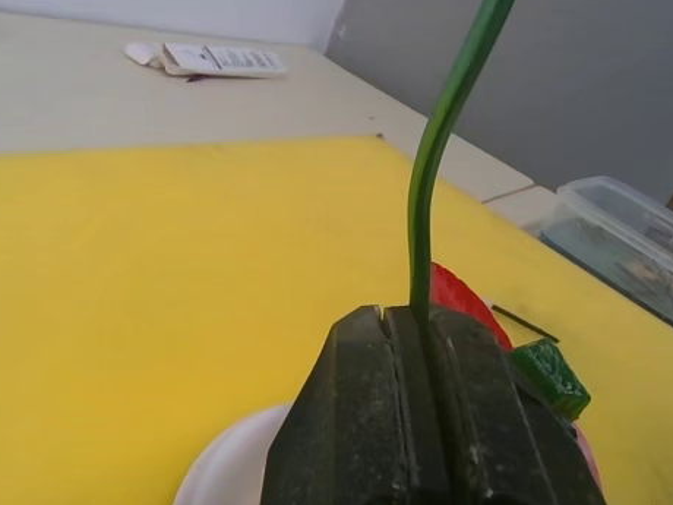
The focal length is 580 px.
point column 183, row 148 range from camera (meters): 0.376
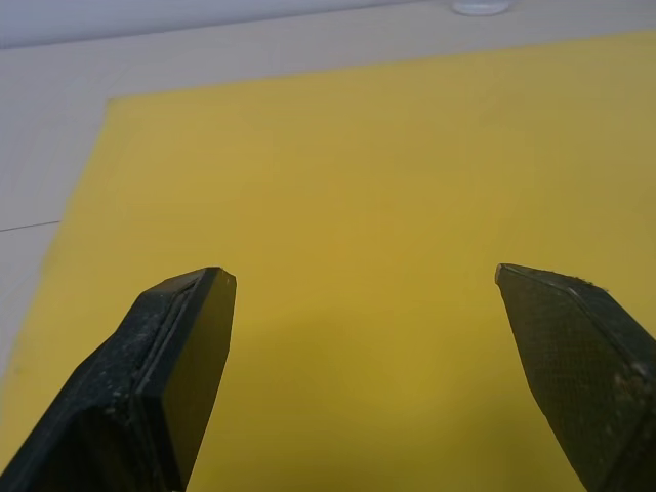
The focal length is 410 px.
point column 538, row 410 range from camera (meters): 0.079
